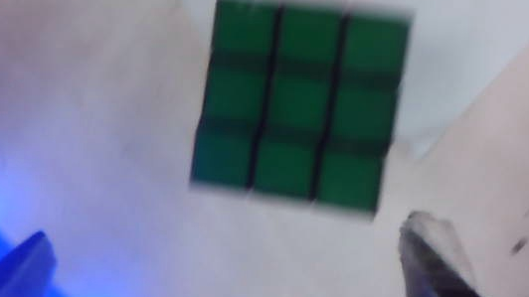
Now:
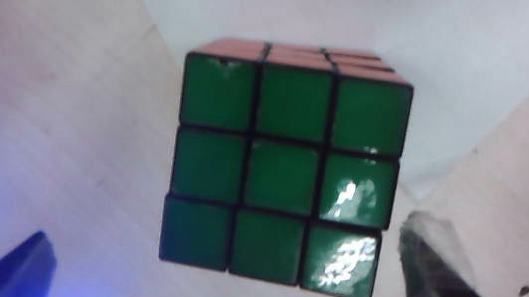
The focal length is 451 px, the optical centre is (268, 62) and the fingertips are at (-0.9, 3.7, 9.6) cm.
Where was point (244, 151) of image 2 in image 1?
[266, 82]
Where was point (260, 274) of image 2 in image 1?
[279, 189]
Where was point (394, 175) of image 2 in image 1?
[392, 101]
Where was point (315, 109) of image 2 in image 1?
[327, 45]
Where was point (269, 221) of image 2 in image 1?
[287, 145]
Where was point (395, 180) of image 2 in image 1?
[395, 104]
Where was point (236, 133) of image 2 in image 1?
[259, 67]
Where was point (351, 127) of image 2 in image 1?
[357, 59]
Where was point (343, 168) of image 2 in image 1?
[351, 96]
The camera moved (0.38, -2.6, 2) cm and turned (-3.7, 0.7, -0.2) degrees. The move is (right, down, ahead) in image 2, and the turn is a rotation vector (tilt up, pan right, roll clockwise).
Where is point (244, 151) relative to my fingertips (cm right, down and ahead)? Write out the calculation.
Match in image 1: (266, 82)
Lens distortion: small
Corrected for the turn = (266, 82) rotated by (3.7, -0.7, 0.2) degrees = (260, 53)
Disparity in y = 53 - 151 = -98 px
Pixels from centre = 53 - 62 = -9 px
Depth = (focal length × move down - pixels from centre × move ahead) / disparity = (451 × (-2.6) - (-9) × 2) / (-98) = (-1172.6 - (-18)) / (-98) = -1154.6 / (-98) = 11.8 cm
Right of the camera = (x - centre x) × depth / focal length = (244 - 268) × 11.8 / 451 = -0.6 cm
Down from the camera = (y - centre y) × depth / focal length = (151 - 62) × 11.8 / 451 = 2.3 cm
From the fingertips = (right, down, depth) - fingertips = (-0.6, 2.3, 11.8) - (-0.9, 3.7, 9.6) = (0.3, -1.4, 2.2) cm
Between the fingers? no
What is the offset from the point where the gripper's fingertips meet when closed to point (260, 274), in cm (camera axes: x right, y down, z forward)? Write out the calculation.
Match in image 1: (279, 189)
Lens distortion: small
Corrected for the turn = (279, 189) rotated by (3.7, -0.7, 0.2) degrees = (273, 158)
Disparity in y = 158 - 274 = -116 px
Pixels from centre = 158 - 62 = 96 px
Depth = (focal length × move down - pixels from centre × move ahead) / disparity = (451 × (-2.6) - 96 × 2) / (-116) = (-1172.6 - 192) / (-116) = -1364.6 / (-116) = 11.8 cm
Right of the camera = (x - centre x) × depth / focal length = (260 - 268) × 11.8 / 451 = -0.2 cm
Down from the camera = (y - centre y) × depth / focal length = (274 - 62) × 11.8 / 451 = 5.5 cm
From the fingertips = (right, down, depth) - fingertips = (-0.2, 5.5, 11.8) - (-0.9, 3.7, 9.6) = (0.7, 1.8, 2.2) cm
Between the fingers? no
